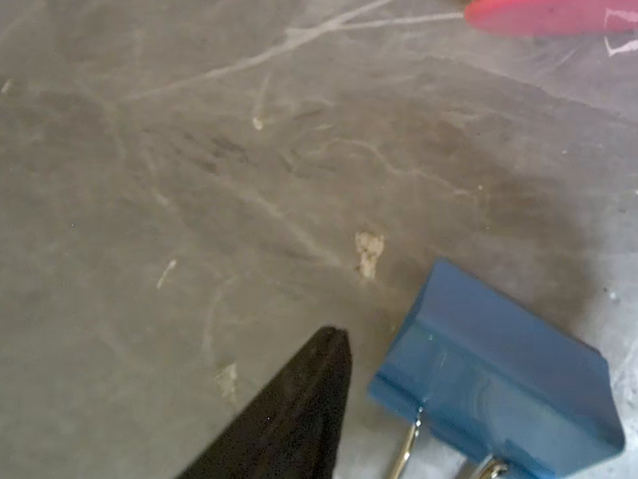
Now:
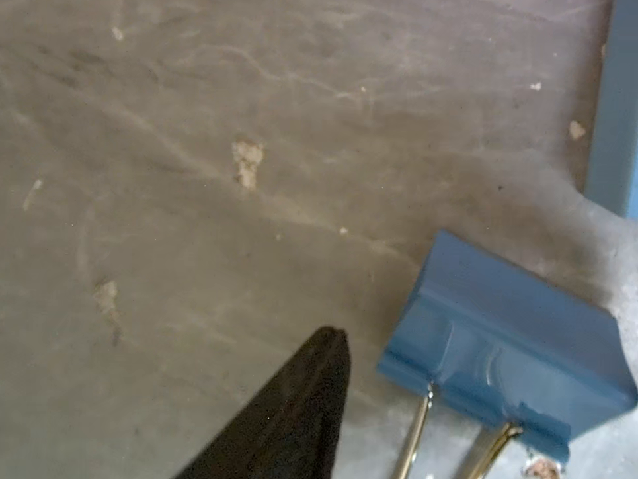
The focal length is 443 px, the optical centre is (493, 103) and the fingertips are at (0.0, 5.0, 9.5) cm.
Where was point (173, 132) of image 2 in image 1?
[301, 220]
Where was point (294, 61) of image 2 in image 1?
[418, 158]
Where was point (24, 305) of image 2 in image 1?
[149, 383]
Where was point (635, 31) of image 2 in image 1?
out of view
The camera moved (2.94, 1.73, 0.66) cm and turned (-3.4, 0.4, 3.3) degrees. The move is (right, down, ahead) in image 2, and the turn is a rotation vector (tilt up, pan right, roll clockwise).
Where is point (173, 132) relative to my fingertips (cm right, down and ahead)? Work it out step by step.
Match in image 1: (301, 220)
Lens distortion: small
With the camera's turn undone = (301, 220) rotated by (3.4, -0.4, -3.3) degrees = (306, 203)
Parallax in x = 306 − 173 = 133 px
Pixels from centre = 306 − 493 = -187 px
Depth = (focal length × move right − pixels from centre × move ahead) ÷ parallax = (443 × 2.94 − (-187) × 0.66) ÷ 133 = (1302.42 − (-123.42)) ÷ 133 = 1425.84 ÷ 133 = 10.7 cm
Right of the camera = (x − centre x) × depth ÷ focal length = (173 − 493) × 10.7 ÷ 443 = -7.7 cm
Down from the camera = (y − centre y) × depth ÷ focal length = (132 − 103) × 10.7 ÷ 443 = 0.7 cm
Offset = (right, down, depth) − fingertips = (-7.7, 0.7, 10.7) − (0.0, 5.0, 9.5) = (-7.7, -4.3, 1.2) cm
Between the fingers? no
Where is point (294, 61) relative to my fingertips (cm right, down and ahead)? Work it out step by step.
Match in image 1: (418, 158)
Lens distortion: small
With the camera's turn undone = (418, 158) rotated by (3.4, -0.4, -3.3) degrees = (418, 136)
Parallax in x = 418 − 294 = 124 px
Pixels from centre = 418 − 493 = -75 px
Depth = (focal length × move right − pixels from centre × move ahead) ÷ parallax = (443 × 2.94 − (-75) × 0.66) ÷ 124 = (1302.42 − (-49.5)) ÷ 124 = 1351.92 ÷ 124 = 10.9 cm
Right of the camera = (x − centre x) × depth ÷ focal length = (294 − 493) × 10.9 ÷ 443 = -4.9 cm
Down from the camera = (y − centre y) × depth ÷ focal length = (61 − 103) × 10.9 ÷ 443 = -1.0 cm
Offset = (right, down, depth) − fingertips = (-4.9, -1.0, 10.9) − (0.0, 5.0, 9.5) = (-4.9, -6.0, 1.4) cm
Between the fingers? no
